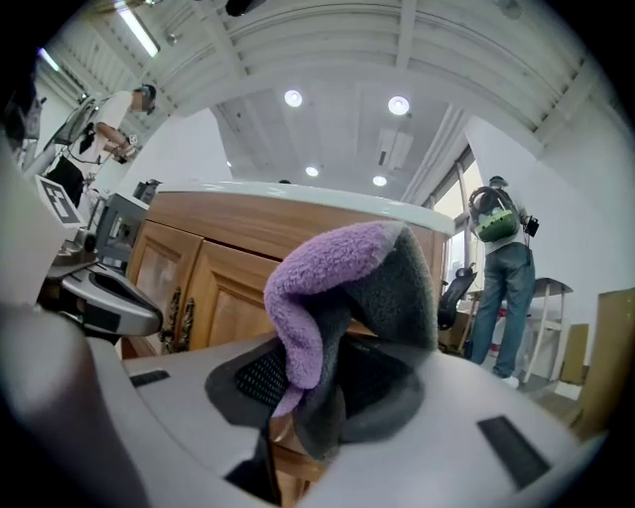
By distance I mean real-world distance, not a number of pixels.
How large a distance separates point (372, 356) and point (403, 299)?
0.035m

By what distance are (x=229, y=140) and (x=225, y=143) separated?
0.196m

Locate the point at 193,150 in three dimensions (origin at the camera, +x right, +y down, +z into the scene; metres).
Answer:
(-2.695, -2.340, 2.331)

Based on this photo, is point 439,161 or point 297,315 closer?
point 297,315

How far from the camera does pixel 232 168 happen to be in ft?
14.008

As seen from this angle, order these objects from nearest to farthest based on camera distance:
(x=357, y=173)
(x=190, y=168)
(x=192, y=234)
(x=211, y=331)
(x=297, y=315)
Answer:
(x=297, y=315), (x=211, y=331), (x=192, y=234), (x=190, y=168), (x=357, y=173)

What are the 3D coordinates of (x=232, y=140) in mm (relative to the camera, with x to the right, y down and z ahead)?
(-2707, -3761, 3763)

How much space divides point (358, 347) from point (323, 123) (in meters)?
4.927

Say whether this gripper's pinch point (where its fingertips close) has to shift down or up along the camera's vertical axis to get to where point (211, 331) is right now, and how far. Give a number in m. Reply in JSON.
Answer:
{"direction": "down", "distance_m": 0.040}

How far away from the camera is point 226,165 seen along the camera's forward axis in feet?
11.475

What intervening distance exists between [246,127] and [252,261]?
5.743 m

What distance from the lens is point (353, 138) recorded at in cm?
355.9

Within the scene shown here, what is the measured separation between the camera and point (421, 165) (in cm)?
342.3

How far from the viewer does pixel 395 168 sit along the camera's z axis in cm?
405.9

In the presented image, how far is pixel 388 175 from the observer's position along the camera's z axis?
4.392m

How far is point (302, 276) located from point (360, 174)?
225.05 inches

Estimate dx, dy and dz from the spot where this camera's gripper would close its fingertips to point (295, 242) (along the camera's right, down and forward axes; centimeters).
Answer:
(-1.5, -6.7, 4.6)

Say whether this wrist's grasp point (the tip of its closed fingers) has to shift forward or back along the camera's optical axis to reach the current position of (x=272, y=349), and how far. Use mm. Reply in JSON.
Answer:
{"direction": "back", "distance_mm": 37}

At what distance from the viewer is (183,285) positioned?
164mm

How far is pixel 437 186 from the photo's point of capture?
3.712 m

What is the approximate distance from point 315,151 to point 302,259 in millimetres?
5398

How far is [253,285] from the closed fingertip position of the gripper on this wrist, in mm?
76

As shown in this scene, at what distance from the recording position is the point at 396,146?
3371 mm

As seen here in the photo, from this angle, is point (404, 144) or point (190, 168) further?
point (404, 144)

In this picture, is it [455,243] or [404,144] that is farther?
[404,144]

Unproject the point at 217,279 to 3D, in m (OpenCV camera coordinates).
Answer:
(-0.118, 0.028, 0.160)

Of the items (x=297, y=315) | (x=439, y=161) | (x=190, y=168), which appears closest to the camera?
(x=297, y=315)
